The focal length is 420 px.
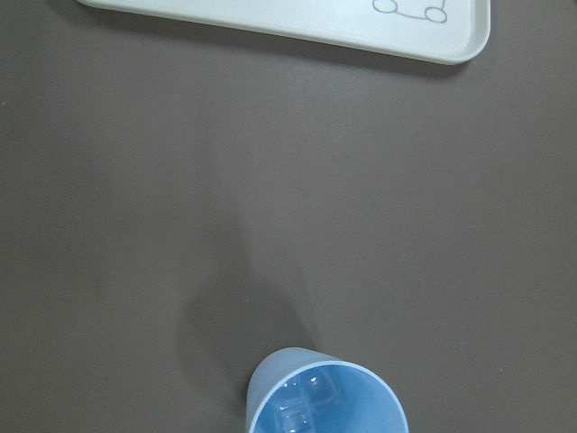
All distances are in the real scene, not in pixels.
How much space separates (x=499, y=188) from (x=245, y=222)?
19.5 centimetres

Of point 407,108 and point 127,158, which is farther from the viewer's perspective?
point 407,108

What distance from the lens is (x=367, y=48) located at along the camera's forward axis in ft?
0.982

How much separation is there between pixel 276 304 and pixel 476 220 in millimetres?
162

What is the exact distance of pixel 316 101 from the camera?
0.967 ft

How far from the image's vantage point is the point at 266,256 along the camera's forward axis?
0.277m

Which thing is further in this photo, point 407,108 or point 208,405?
point 407,108

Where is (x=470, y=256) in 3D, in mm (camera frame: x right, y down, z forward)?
(133, 28, 308)

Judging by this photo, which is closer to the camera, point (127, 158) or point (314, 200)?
point (127, 158)

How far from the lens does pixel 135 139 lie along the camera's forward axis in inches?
10.50

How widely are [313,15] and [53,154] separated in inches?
7.77

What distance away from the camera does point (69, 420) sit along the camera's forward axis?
24.3 cm

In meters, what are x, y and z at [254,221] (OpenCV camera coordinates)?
(-0.023, 0.002, 0.277)

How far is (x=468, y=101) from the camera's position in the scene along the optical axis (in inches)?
12.61

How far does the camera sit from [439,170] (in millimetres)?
310

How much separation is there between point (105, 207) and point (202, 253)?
0.066 meters

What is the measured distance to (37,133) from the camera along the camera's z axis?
0.255m

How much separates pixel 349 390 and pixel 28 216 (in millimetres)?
223

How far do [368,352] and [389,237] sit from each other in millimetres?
80

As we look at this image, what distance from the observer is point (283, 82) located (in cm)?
29.1

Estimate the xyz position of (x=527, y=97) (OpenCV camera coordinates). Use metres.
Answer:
(0.190, -0.096, 0.332)
